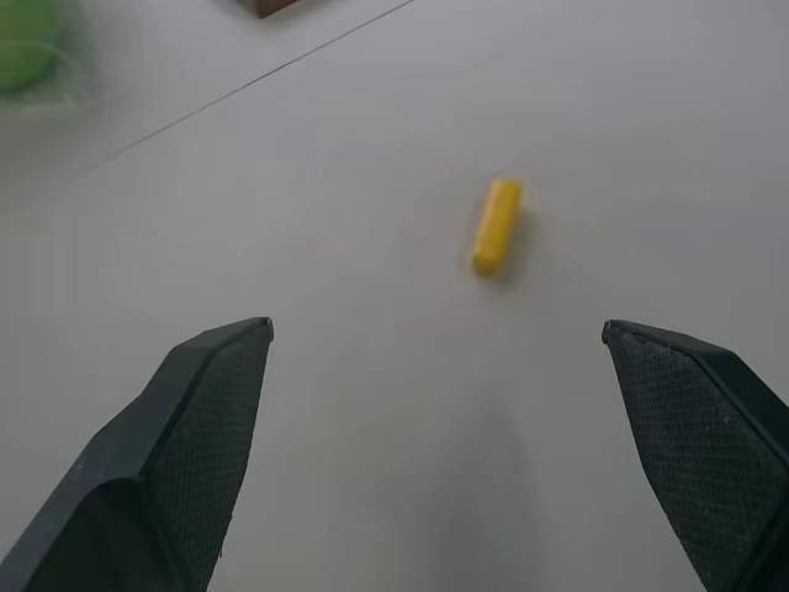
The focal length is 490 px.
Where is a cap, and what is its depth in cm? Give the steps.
Location: (498, 226)
Edges: (484, 278), (508, 178)
Apparent span = √((508 - 484)² + (278 - 178)²) = 103 px
Actual span ≈ 3.6 cm
Distance from the camera = focal length · actual span / apparent span = 490 · 3.6 / 103 = 17.1 cm
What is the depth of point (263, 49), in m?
0.248
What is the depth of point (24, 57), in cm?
21.9
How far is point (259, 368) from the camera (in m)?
0.095
